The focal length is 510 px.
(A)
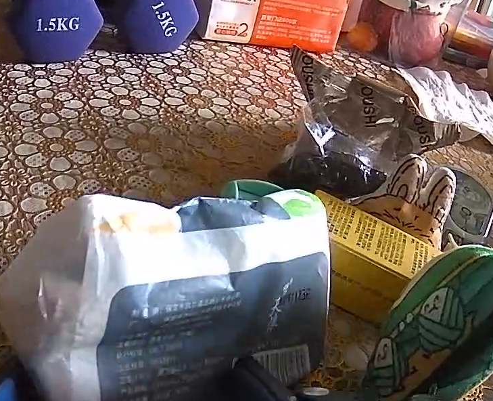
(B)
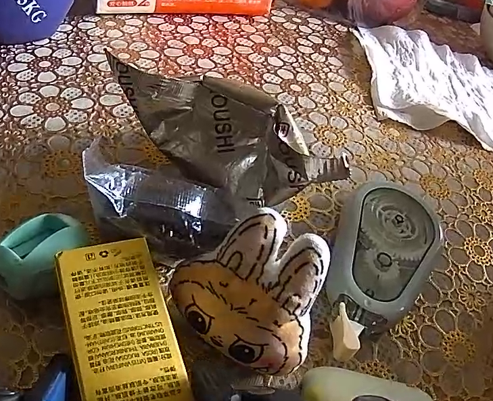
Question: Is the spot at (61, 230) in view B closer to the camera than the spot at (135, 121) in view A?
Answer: yes

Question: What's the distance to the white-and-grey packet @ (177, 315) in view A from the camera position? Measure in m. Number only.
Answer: 0.121

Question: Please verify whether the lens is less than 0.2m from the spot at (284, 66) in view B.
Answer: no

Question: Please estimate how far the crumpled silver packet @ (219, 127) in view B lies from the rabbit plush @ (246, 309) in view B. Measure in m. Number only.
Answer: 0.069

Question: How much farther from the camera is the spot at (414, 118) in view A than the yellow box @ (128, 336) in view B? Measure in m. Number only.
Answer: 0.122

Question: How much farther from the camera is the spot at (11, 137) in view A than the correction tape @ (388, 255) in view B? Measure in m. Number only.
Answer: 0.044

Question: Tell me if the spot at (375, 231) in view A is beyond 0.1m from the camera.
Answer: yes

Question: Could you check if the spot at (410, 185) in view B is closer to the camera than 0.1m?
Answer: no

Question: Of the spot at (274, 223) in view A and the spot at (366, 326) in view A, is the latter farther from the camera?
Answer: yes

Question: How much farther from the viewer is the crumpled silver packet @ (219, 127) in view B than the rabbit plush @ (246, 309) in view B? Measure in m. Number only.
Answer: 0.032

